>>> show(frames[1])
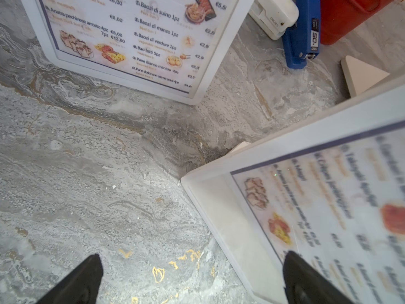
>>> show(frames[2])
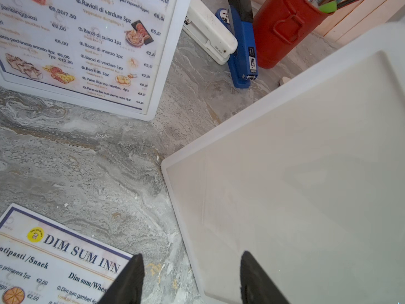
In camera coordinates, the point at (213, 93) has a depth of 30.6 cm.
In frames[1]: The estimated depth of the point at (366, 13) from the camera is 26.9 cm.
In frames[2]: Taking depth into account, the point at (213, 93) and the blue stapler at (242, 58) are 7.1 cm apart.
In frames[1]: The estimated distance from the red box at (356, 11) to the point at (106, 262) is 42.6 cm.
